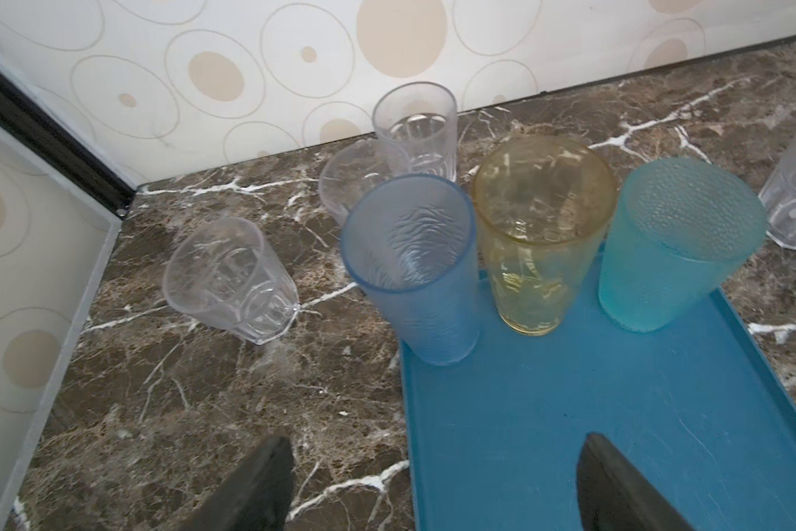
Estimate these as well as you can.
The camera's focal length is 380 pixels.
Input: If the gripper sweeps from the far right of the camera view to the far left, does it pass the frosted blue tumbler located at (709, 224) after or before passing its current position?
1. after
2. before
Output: 2. before
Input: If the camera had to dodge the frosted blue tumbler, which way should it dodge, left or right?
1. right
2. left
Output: 2. left
